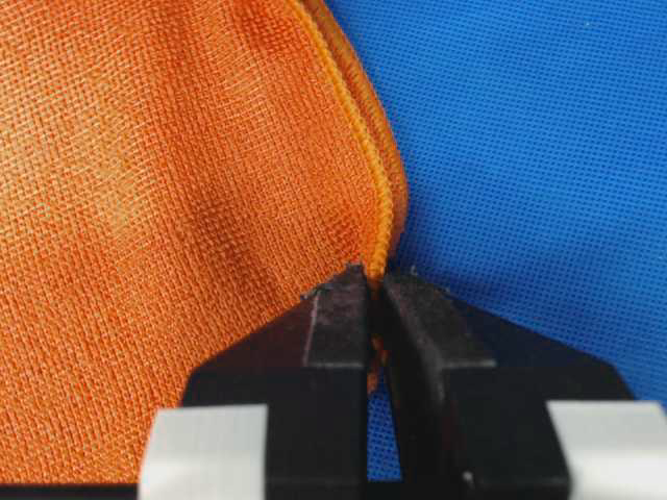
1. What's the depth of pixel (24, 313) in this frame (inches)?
6.2
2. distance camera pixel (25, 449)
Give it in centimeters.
15.1
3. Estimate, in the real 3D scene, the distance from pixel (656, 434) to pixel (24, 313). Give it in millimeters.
135
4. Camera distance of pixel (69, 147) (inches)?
6.4
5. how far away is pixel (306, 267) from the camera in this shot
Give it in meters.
0.159
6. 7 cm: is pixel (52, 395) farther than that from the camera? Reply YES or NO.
YES
